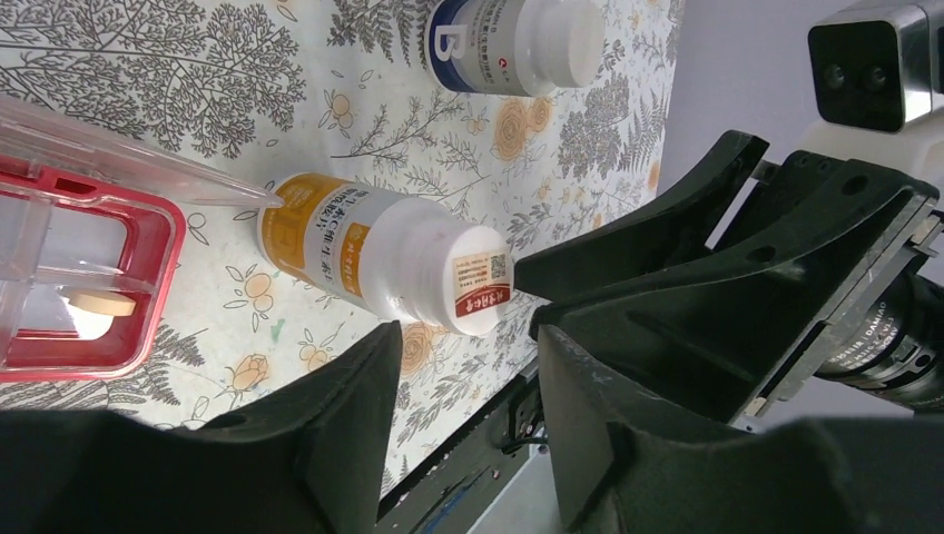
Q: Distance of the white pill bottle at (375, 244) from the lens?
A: About 169 millimeters.
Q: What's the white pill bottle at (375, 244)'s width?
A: About 45 millimeters.
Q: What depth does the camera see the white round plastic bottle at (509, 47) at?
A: About 231 millimeters.
